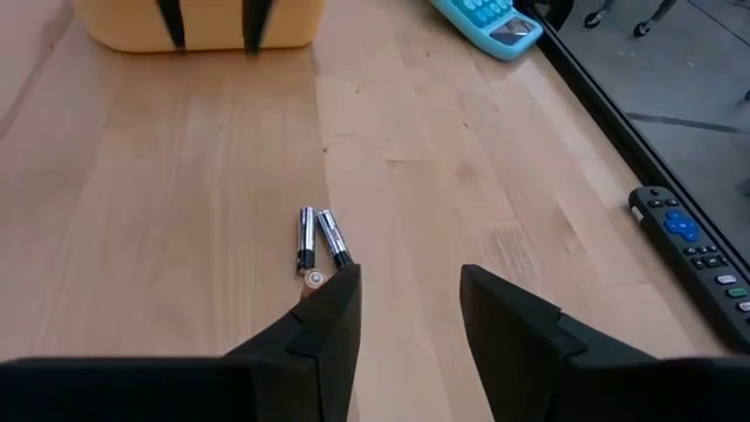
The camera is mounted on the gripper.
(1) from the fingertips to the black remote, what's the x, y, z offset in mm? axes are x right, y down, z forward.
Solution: (226, 32, 153)
